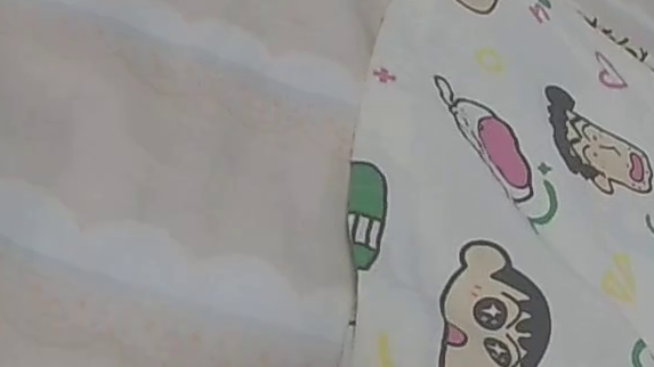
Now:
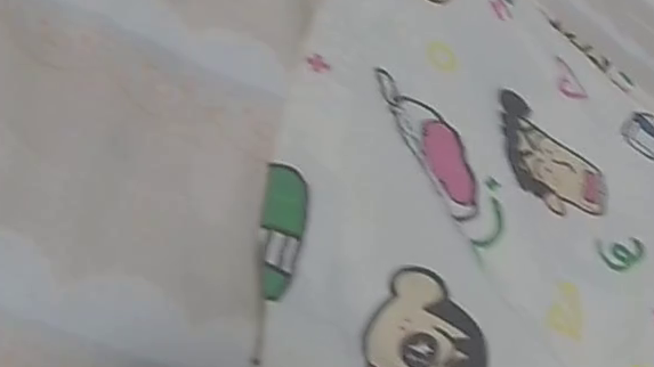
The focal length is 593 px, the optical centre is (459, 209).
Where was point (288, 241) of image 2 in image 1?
[372, 223]
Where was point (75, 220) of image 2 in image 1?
[197, 215]
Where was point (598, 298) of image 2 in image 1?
[650, 265]
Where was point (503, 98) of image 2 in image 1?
[550, 93]
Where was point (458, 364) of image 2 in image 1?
[524, 324]
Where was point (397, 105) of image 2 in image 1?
[455, 105]
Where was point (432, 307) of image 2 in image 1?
[498, 275]
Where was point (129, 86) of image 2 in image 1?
[230, 105]
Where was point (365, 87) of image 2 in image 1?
[426, 92]
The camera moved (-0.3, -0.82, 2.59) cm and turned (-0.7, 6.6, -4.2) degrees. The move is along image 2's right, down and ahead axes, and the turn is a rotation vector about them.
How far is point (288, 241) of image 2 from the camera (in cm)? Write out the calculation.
In image 1: (372, 223)
Lens distortion: small
Corrected for the turn = (372, 223) rotated by (0.7, -6.6, 4.2) degrees = (300, 207)
Shift in y = 207 - 241 = -34 px
Pixels from centre = 207 - 209 = -2 px
Depth = (focal length × move down - pixels from centre × move ahead) / shift = (593 × (-0.82) - (-2) × 2.59) / (-34) = (-486.26 - (-5.18)) / (-34) = -481.08 / (-34) = 14.1 cm
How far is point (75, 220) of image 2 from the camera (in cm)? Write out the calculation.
In image 1: (197, 215)
Lens distortion: too large to triangulate
Estimated depth ≈ 11.4 cm
